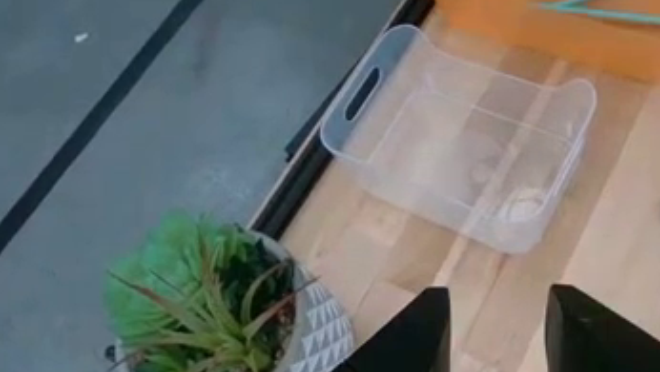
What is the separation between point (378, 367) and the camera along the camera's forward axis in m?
0.072

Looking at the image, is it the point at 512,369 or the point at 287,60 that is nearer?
the point at 512,369

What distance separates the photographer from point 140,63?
200.3cm

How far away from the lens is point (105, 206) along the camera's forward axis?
1.774 m

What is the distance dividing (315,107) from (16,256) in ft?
2.885

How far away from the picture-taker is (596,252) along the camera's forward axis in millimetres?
474

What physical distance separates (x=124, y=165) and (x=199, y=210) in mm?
297

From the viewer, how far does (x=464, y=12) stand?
1.963ft

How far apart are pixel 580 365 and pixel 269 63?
1.814 metres

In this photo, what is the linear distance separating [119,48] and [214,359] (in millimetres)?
1867

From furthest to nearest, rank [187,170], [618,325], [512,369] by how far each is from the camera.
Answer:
[187,170] > [512,369] > [618,325]

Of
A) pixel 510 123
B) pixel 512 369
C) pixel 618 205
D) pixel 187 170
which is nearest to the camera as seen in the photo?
pixel 512 369

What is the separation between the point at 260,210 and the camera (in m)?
0.580

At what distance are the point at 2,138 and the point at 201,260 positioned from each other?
185.1 cm

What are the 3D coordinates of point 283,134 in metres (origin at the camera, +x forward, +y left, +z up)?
(1.711, 0.117, 0.136)

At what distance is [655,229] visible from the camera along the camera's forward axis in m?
0.467

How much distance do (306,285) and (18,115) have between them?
6.199 feet

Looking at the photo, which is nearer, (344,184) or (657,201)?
(657,201)

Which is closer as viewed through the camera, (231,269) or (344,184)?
(231,269)

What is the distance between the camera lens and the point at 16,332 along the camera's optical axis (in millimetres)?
1662

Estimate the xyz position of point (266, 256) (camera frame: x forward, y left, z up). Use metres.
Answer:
(0.408, 0.039, -0.046)

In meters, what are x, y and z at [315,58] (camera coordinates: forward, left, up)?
(1.802, 0.033, 0.361)

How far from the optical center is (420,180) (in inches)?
21.94
